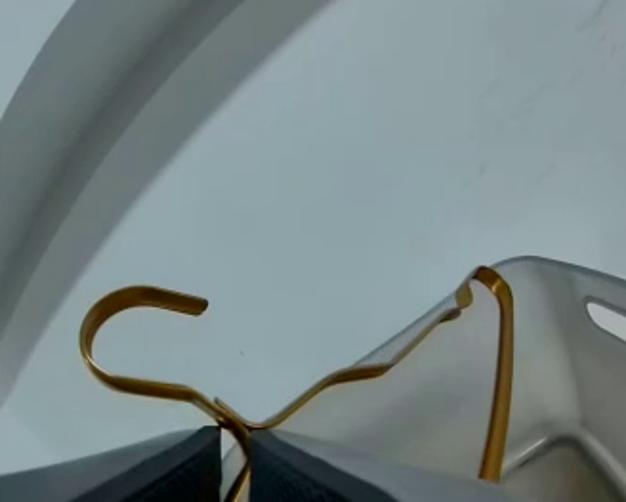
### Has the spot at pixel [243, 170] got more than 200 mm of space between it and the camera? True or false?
True.

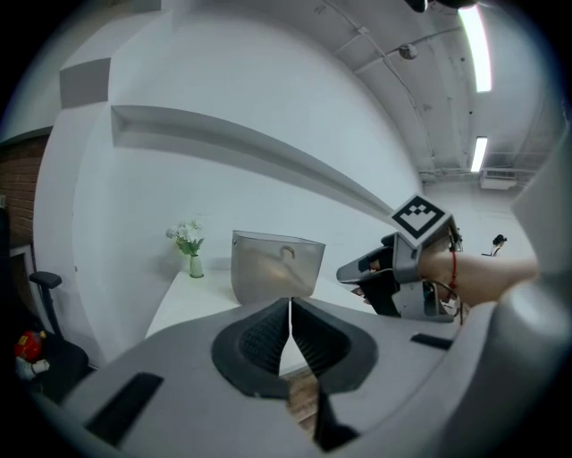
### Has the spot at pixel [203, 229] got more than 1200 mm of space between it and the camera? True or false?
False.

